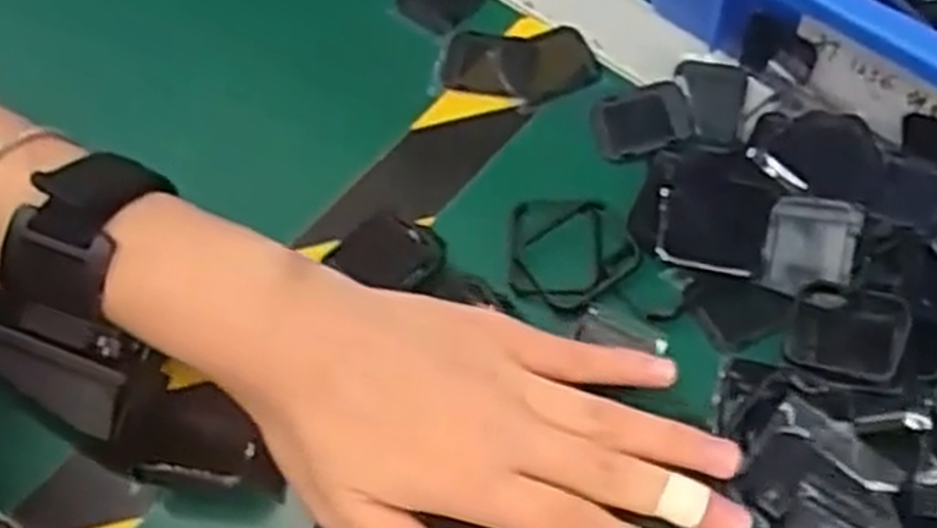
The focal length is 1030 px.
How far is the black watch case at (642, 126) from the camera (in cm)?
44.7
